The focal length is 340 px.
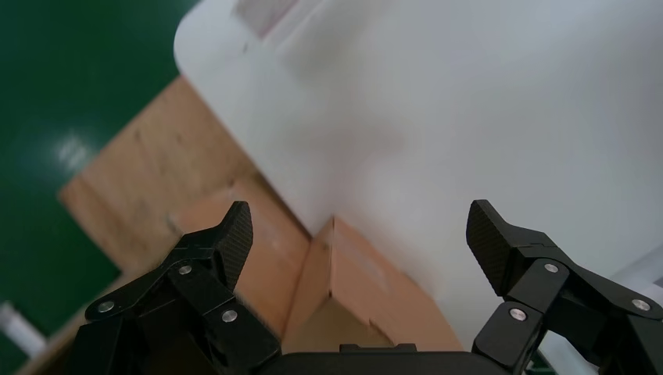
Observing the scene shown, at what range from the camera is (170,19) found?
3.581ft

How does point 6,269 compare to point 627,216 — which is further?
point 6,269

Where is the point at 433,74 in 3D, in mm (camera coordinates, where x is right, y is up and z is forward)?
(133, 155, 447)

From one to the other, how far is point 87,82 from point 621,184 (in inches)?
55.73

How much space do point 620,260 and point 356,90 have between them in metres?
0.447

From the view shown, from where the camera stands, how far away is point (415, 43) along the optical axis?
0.443 meters

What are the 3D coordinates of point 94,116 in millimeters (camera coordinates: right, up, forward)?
(-802, 254, 1139)

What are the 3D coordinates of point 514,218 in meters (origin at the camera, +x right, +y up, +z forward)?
(0.253, -0.037, 0.471)

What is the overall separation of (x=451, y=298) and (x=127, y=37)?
4.023 feet

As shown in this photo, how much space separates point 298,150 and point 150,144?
714 millimetres

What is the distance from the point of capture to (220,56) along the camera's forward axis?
17.51 inches

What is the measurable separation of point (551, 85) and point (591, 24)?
8.5cm

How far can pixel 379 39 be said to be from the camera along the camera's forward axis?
0.444 metres

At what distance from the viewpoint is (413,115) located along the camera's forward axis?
1.498 ft

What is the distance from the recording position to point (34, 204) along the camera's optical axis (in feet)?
3.949

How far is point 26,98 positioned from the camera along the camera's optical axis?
3.660 ft

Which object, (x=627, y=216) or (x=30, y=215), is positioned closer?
(x=627, y=216)

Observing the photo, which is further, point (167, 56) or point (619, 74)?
point (167, 56)

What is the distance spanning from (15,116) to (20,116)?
1.8 cm

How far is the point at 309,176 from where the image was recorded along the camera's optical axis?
1.575 ft

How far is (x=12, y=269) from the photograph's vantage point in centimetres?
124.1
